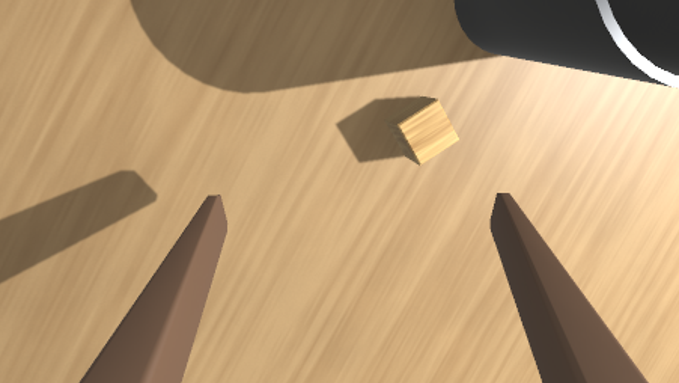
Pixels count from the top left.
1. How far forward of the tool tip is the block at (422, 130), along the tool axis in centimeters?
6.8 centimetres
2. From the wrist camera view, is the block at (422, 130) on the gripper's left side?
nope
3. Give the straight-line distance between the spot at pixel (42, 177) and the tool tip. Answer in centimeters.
14.3 centimetres
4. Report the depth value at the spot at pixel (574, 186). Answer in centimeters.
24.0 centimetres
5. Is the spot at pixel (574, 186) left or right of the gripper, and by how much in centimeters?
right: 11.8 centimetres
